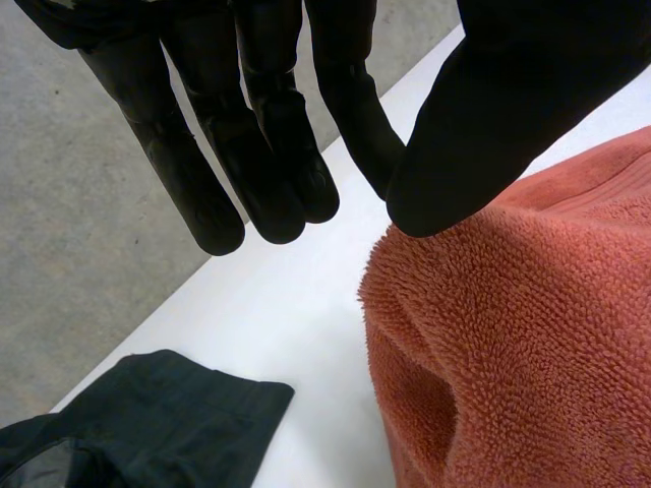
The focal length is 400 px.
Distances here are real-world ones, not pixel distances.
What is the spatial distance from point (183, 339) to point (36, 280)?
0.249m

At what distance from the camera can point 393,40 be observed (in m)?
0.788

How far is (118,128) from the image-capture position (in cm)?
56.1

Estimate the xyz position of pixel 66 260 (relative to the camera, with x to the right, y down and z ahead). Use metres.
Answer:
(-0.373, 0.019, 0.569)

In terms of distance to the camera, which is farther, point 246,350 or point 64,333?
point 64,333

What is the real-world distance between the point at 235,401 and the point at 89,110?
0.446 m

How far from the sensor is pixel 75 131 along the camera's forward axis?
533mm

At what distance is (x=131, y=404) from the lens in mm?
395

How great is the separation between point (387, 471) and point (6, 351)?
0.587m

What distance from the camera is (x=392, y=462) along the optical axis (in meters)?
0.228

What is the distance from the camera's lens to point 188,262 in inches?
26.06

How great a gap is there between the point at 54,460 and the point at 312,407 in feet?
0.709

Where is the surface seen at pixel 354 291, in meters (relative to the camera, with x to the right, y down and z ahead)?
(0.026, 0.041, 0.369)

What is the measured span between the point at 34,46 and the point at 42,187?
173 mm

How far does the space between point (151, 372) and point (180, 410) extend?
0.088 m

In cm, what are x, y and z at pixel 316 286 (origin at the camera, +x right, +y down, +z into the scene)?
(-1.0, 4.0, 41.1)

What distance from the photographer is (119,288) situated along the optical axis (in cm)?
61.8

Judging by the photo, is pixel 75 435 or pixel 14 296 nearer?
pixel 75 435

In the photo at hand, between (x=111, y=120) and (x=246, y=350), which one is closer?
(x=246, y=350)

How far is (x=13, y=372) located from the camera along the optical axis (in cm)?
57.0

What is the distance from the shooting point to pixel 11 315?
21.66 inches
